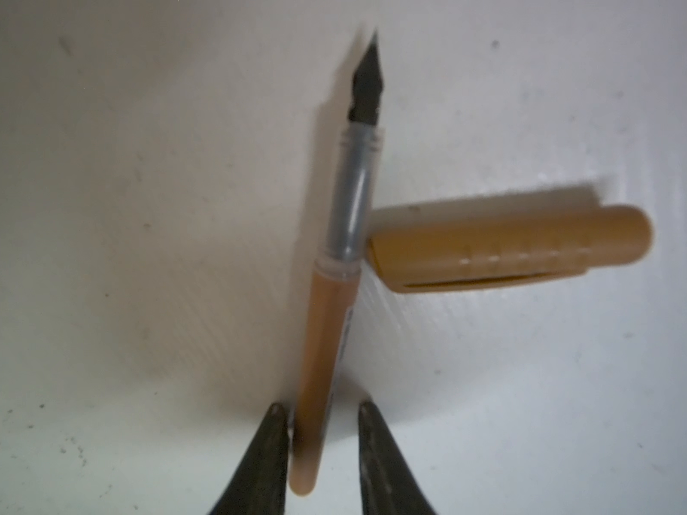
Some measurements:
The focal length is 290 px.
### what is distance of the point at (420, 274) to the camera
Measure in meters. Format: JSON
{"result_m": 0.066}

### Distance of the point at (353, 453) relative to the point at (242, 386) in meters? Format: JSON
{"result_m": 0.046}

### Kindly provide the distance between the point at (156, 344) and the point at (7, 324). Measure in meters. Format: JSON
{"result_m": 0.044}

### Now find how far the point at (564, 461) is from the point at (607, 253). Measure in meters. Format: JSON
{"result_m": 0.077}

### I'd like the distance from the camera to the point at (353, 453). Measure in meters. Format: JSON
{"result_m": 0.102}

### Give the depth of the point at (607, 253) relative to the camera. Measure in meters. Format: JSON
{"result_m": 0.065}

